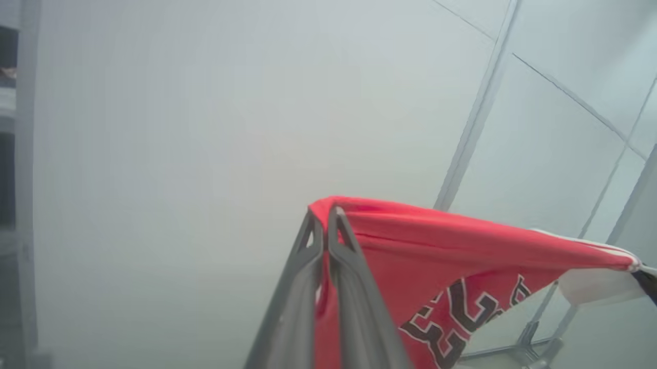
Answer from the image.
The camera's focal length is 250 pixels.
- Pixel (112, 136) — depth? Round it. Tell me briefly.
- It's about 41cm away.
- If you stretched a string from pixel (439, 187) straight to pixel (112, 136), how long would it be? Round it. Tell me briefly.
- About 68cm, straight-line.
- Range to pixel (306, 104)? Round it. Tell me briefly.
- Roughly 48cm from the viewpoint.
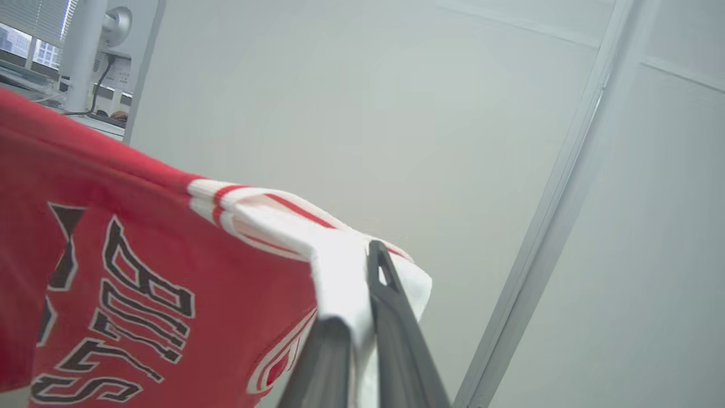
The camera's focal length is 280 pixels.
- Pixel (642, 297) — depth? Round it. Tell me briefly.
- It's about 40cm away.
- If you stretched a string from pixel (669, 218) straight to pixel (617, 46), how long would it be? Round it. Tell me briefly.
- About 25cm, straight-line.
- Range to pixel (493, 332)? Round it. Tell me briefly.
- Roughly 46cm from the viewpoint.
